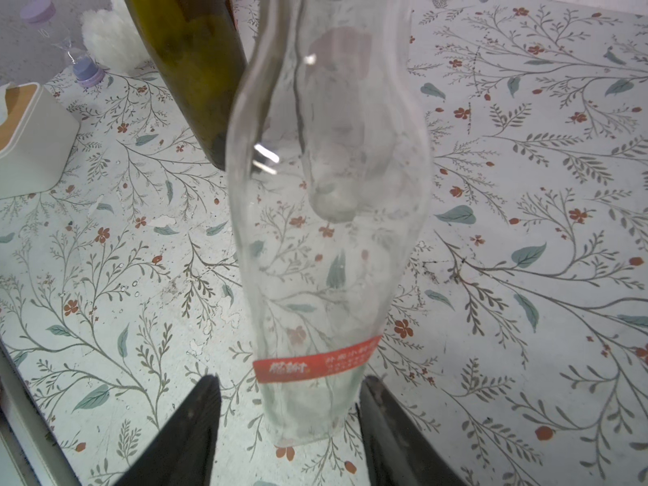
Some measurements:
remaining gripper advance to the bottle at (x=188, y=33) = 181 millimeters
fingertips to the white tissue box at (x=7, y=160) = Left 331 millimeters, up 21 millimeters, forward 255 millimeters
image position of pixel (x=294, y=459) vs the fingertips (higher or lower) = Lower
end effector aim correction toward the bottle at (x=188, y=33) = Left 77 millimeters, up 125 millimeters
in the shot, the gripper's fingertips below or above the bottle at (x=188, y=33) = Below
